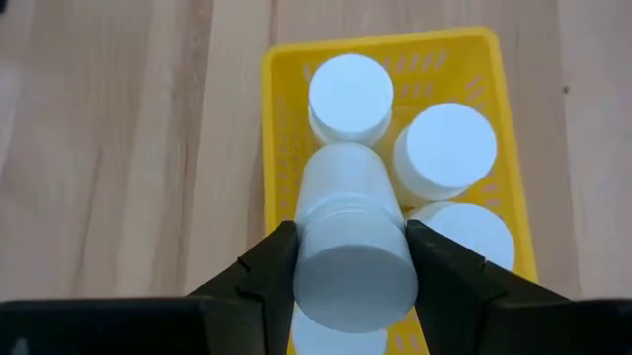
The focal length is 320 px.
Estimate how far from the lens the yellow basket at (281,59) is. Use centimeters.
I'd say 16.1 cm.
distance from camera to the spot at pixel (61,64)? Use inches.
The camera is 9.0 in from the spot at pixel (61,64).
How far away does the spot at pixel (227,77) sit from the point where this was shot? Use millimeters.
Close to 216 mm.
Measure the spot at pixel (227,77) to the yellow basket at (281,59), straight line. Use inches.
approx 2.8 in
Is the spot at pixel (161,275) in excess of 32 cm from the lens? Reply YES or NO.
NO.
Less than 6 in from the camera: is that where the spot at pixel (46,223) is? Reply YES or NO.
NO.
